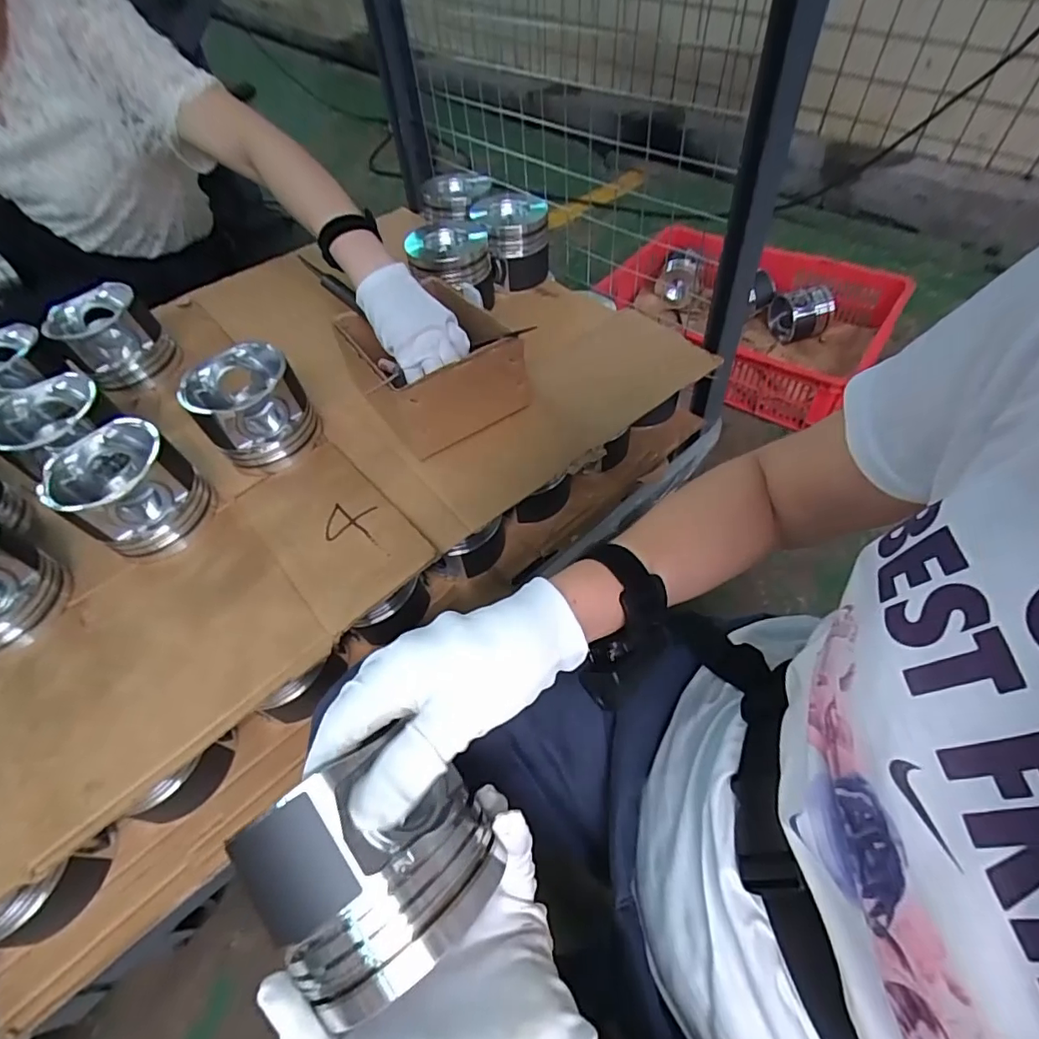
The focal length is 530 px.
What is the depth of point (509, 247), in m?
0.742
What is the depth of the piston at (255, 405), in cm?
58.6
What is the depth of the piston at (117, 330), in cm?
68.0
